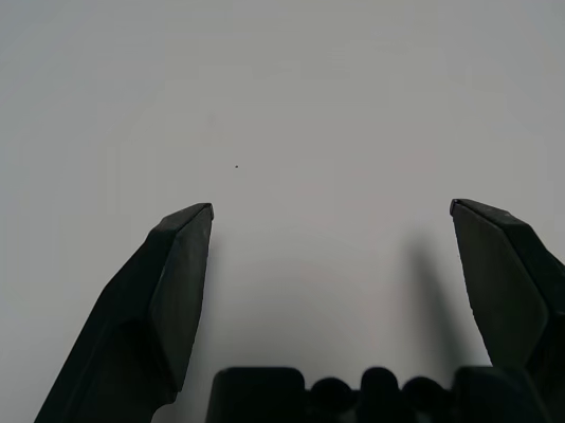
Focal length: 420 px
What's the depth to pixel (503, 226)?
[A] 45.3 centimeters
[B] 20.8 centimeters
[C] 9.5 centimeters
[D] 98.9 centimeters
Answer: [C] 9.5 centimeters
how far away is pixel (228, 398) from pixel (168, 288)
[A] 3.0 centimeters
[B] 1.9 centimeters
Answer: [A] 3.0 centimeters
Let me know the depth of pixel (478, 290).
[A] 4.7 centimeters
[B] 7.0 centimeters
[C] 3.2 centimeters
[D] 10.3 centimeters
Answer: [D] 10.3 centimeters
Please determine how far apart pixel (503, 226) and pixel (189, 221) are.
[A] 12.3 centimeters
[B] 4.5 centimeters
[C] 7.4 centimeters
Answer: [C] 7.4 centimeters
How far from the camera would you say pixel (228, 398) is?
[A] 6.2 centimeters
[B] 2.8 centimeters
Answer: [A] 6.2 centimeters
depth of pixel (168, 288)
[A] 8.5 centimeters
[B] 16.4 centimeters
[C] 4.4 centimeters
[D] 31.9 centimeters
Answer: [A] 8.5 centimeters
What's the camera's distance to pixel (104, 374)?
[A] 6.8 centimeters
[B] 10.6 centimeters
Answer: [A] 6.8 centimeters
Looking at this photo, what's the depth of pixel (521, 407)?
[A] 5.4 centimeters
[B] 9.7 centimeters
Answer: [A] 5.4 centimeters
